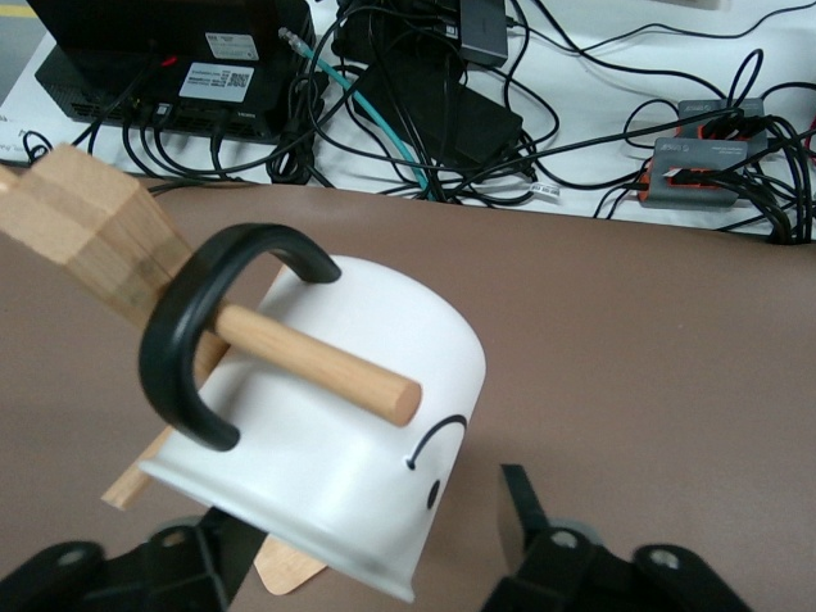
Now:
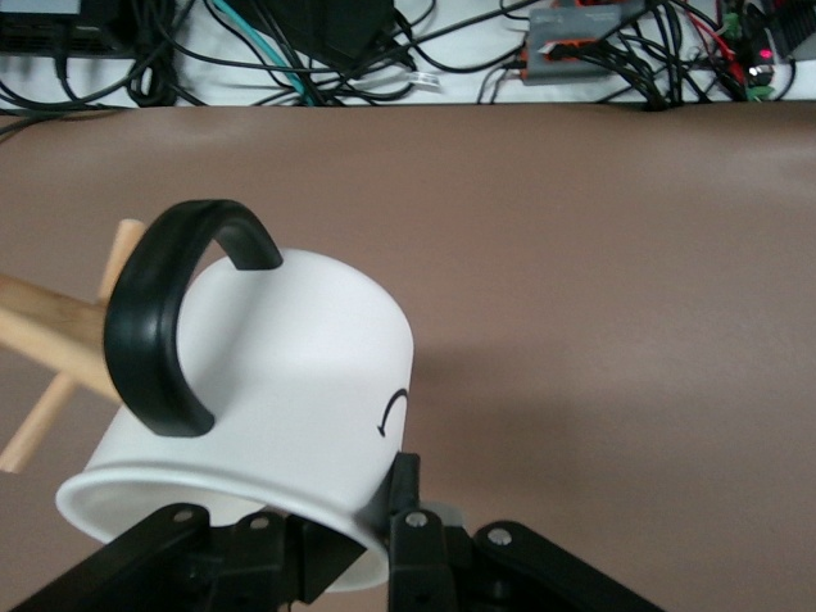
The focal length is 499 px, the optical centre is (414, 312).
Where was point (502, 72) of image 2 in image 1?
[622, 192]
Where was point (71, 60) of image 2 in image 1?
[223, 141]
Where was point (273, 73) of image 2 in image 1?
[401, 169]
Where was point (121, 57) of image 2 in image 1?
[266, 142]
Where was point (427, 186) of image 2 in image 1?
[540, 289]
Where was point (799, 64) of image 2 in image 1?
out of view
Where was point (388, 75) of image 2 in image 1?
[508, 182]
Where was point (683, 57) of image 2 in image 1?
[812, 196]
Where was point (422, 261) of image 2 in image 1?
[529, 362]
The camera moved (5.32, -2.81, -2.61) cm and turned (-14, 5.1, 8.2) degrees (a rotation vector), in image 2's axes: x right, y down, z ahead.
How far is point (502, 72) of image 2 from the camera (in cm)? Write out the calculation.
Same point in image 1: (622, 192)
Lens distortion: small
Without the rotation = (622, 192) rotated by (14, -5.1, -8.2) degrees = (560, 30)
Disparity in x = 560 − 502 = 58 px
Pixels from centre = 560 − 414 = 146 px
Depth = (focal length × move right − pixels from centre × move ahead) / disparity = (499 × 5.32 − 146 × (-2.61)) / 58 = (2654.68 − (-381.06)) / 58 = 3035.74 / 58 = 52.3 cm
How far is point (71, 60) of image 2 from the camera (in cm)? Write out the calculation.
Same point in image 1: (223, 141)
Lens distortion: small
Without the rotation = (223, 141) rotated by (14, -5.1, -8.2) degrees = (106, 17)
Disparity in y = 17 − 60 = -43 px
Pixels from centre = 17 − 312 = -295 px
Depth = (focal length × move down − pixels from centre × move ahead) / disparity = (499 × (-2.81) − (-295) × (-2.61)) / (-43) = (-1402.19 − 769.95) / (-43) = -2172.14 / (-43) = 50.5 cm
